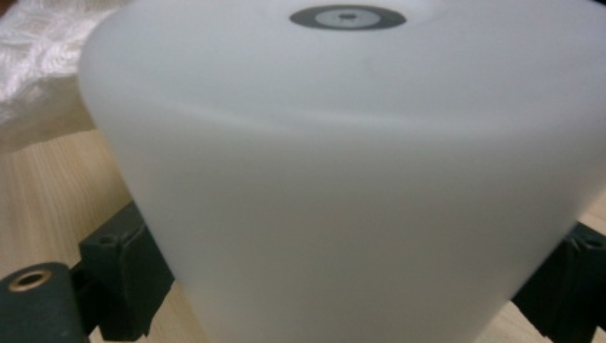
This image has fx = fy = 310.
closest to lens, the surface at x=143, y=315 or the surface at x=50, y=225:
the surface at x=143, y=315
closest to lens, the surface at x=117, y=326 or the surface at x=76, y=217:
the surface at x=117, y=326
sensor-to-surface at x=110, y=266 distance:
6.1 cm
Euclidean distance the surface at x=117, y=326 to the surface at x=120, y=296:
0.9 cm
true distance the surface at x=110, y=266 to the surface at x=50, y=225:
15.1 cm
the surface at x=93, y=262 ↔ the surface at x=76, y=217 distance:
14.4 cm
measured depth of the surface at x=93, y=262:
6.1 cm
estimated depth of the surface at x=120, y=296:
6.3 cm
